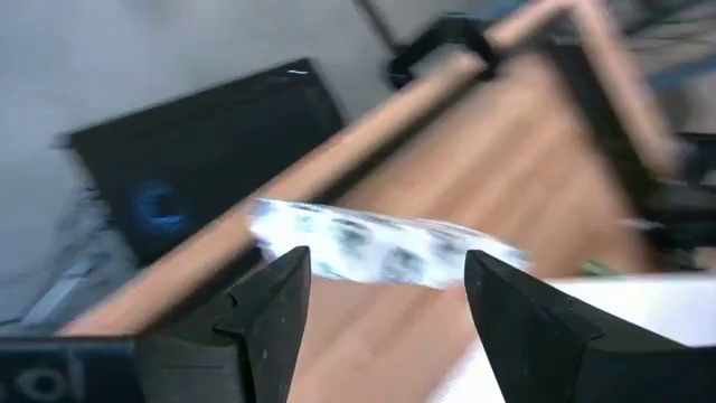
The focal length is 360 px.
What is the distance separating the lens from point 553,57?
0.499m

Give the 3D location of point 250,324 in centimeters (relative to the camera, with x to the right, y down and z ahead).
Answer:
(-1.9, 2.1, 6.2)

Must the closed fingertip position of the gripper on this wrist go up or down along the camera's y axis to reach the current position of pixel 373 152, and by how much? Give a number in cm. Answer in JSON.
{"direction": "up", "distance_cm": 6.8}

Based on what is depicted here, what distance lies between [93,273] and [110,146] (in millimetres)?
431

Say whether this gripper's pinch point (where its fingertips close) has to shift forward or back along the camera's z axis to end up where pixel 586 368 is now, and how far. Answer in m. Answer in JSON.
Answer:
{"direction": "back", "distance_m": 0.051}

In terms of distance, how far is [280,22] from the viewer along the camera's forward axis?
1207mm

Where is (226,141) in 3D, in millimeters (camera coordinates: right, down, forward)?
(-249, -117, 672)

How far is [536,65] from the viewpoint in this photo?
1.592 feet

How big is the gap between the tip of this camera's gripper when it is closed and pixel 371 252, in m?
0.091

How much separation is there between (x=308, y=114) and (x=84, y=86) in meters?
0.651

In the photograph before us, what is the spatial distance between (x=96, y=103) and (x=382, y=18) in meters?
1.014

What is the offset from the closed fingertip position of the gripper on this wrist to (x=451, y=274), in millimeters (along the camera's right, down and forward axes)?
(39, 19, 84)

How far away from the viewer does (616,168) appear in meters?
0.528

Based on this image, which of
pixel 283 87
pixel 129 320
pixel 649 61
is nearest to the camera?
pixel 129 320

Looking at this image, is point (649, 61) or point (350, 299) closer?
point (350, 299)

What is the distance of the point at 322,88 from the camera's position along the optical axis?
0.772m

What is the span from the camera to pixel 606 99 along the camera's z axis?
53.3cm

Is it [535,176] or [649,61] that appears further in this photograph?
[649,61]

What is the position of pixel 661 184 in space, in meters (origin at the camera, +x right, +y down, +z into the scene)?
(0.482, -0.032, 0.573)

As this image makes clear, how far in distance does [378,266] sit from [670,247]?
57.6 cm

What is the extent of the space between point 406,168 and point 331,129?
429 mm

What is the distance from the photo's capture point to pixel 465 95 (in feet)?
1.370

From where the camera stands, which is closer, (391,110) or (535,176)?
(391,110)

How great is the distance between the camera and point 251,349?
2.41 inches

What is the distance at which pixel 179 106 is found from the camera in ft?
2.104

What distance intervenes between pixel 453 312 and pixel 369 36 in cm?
124.1

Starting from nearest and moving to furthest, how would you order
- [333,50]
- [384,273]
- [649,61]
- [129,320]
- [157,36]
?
1. [384,273]
2. [129,320]
3. [157,36]
4. [333,50]
5. [649,61]
